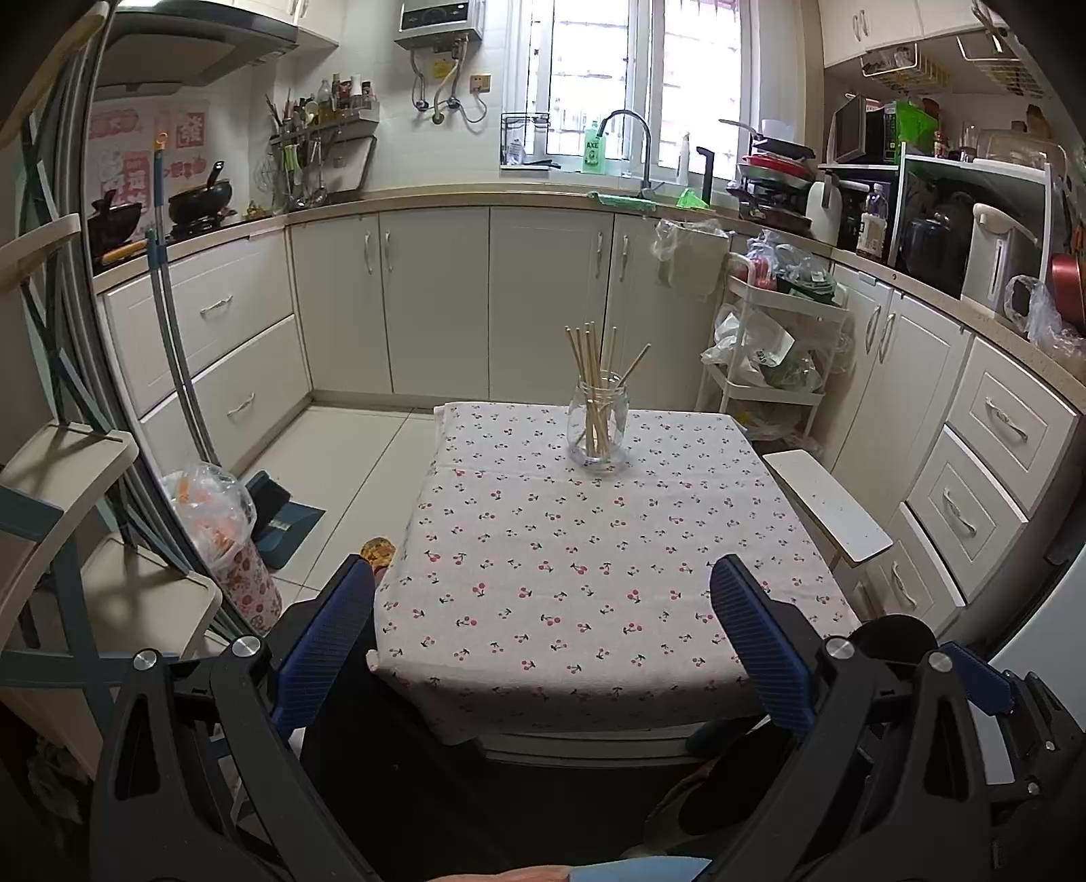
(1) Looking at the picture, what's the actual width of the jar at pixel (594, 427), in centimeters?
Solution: 8.6 cm
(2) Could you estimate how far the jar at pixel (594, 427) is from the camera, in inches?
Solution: 23.1 in
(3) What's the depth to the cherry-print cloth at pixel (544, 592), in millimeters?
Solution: 416 mm
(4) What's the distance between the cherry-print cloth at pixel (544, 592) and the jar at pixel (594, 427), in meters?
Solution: 0.256 m
